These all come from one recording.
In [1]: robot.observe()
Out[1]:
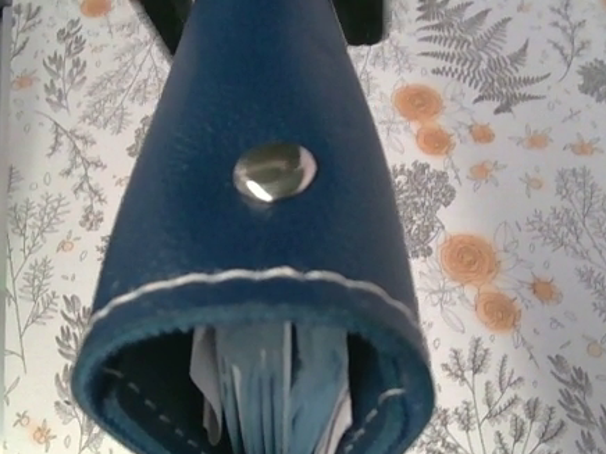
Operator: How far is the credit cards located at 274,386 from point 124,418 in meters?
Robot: 0.020
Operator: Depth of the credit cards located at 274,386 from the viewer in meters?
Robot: 0.071
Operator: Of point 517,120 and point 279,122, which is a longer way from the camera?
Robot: point 517,120
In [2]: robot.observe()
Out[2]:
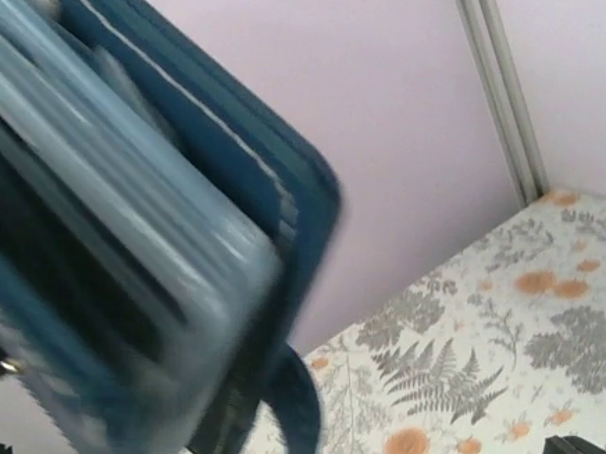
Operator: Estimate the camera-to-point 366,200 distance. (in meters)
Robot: 0.735
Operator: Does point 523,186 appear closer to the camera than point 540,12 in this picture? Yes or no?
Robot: No
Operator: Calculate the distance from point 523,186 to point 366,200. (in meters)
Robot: 0.230
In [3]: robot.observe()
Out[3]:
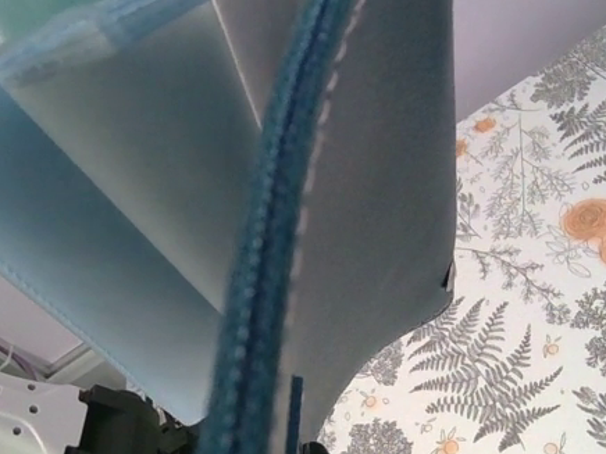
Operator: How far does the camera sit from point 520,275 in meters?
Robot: 0.481
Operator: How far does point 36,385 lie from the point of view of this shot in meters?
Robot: 0.412
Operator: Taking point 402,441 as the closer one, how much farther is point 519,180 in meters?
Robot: 0.103
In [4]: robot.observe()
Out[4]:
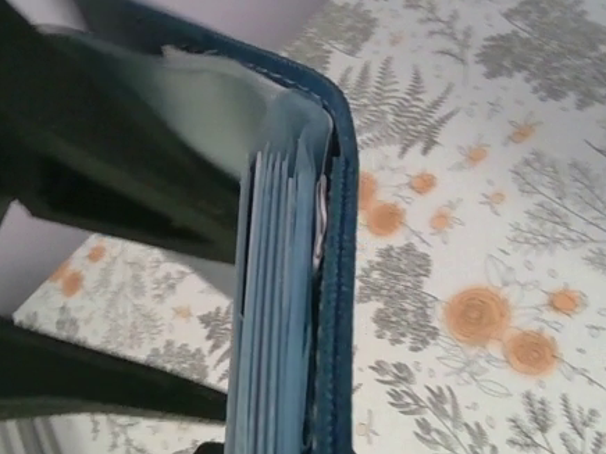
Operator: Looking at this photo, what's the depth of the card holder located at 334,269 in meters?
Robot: 0.073
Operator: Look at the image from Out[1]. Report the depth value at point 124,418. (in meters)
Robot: 0.058
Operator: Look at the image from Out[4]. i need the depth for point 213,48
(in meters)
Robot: 0.107
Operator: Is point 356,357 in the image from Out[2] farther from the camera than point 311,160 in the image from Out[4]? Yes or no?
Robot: Yes
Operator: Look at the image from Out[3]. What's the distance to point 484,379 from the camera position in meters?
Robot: 0.440
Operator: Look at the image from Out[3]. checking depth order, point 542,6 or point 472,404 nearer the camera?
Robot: point 472,404
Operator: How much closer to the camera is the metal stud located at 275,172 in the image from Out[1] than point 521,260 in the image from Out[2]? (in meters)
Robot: 0.635
